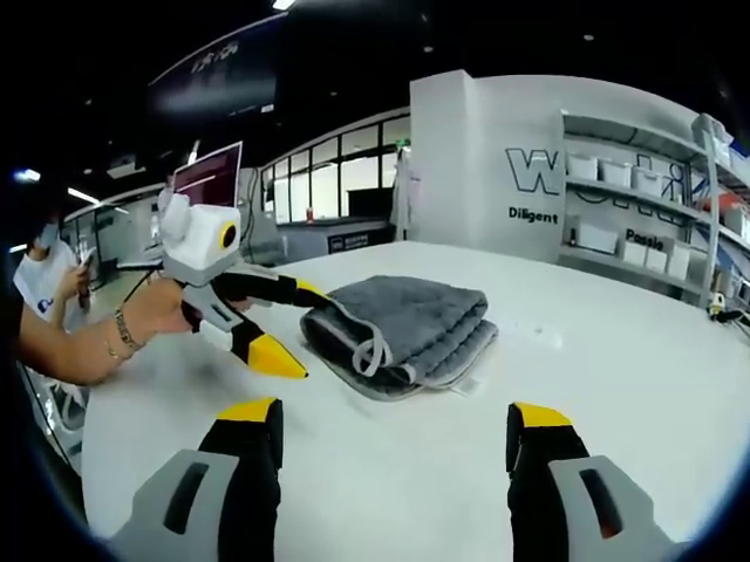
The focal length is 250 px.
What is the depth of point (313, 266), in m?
0.72
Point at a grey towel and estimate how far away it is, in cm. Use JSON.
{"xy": [396, 336], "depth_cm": 24.5}
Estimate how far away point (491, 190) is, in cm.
225.4
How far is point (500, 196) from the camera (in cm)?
222.0
